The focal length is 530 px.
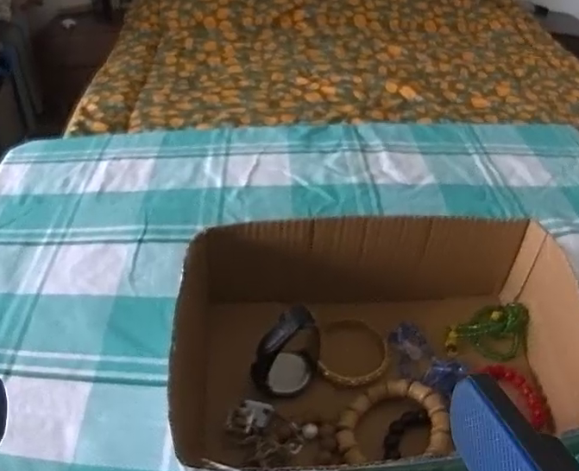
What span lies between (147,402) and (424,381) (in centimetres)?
21.6

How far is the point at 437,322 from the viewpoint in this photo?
1.500ft

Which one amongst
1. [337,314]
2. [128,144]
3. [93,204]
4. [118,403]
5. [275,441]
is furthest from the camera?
[128,144]

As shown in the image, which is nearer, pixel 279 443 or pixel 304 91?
pixel 279 443

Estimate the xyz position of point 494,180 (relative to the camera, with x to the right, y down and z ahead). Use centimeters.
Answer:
(26.0, -6.8, 63.8)

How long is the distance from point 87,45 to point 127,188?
1853 mm

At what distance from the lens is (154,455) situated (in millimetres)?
356

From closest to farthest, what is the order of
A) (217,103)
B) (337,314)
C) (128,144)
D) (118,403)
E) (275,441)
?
(275,441) < (118,403) < (337,314) < (128,144) < (217,103)

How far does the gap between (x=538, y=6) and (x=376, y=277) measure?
2.57 metres

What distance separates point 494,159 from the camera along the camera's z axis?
67.7cm

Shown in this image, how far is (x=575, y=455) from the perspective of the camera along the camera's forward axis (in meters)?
0.31

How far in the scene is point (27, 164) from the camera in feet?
2.17

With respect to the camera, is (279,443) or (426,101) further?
(426,101)

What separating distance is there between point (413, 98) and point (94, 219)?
1136 millimetres

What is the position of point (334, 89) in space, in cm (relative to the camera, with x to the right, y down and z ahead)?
(13.5, -42.0, 150.4)

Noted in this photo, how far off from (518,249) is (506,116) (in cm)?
109.8

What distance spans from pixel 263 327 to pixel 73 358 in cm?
16.5

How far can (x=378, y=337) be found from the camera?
1.448 ft

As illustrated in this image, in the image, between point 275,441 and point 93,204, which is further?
point 93,204

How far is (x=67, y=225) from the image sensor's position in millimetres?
559

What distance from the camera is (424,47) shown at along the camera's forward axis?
70.57 inches

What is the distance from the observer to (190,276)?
38.9 cm

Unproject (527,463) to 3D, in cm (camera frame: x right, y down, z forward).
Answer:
(4.2, 3.9, 8.0)
